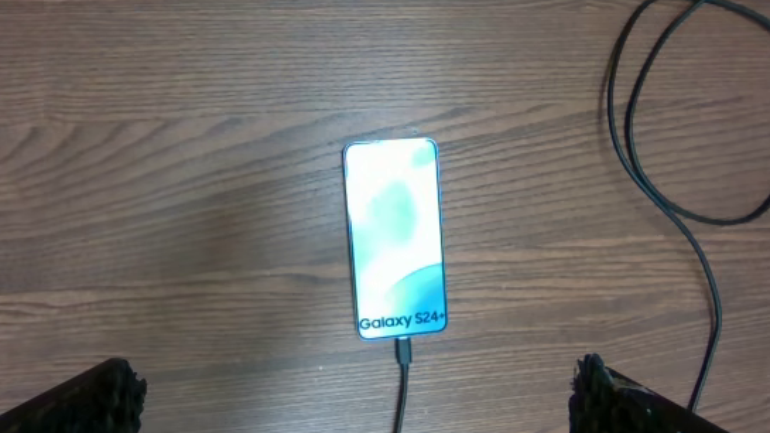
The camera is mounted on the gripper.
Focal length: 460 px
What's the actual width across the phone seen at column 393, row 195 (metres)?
0.075 metres
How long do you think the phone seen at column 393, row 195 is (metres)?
0.157 metres
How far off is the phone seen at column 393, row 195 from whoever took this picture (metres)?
0.367 metres
